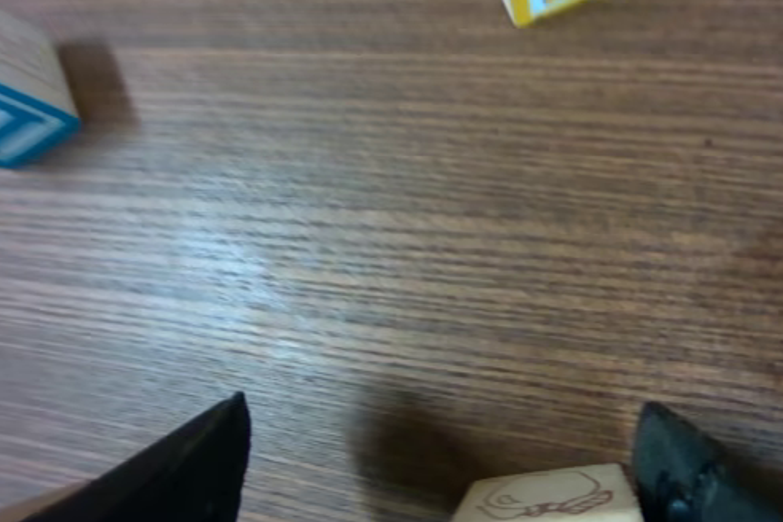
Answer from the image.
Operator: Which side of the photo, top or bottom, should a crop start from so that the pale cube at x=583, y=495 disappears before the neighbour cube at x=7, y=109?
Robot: bottom
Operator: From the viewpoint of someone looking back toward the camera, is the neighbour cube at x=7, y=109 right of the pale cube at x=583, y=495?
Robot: yes
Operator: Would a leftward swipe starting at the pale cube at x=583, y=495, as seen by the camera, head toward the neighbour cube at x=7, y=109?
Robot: yes
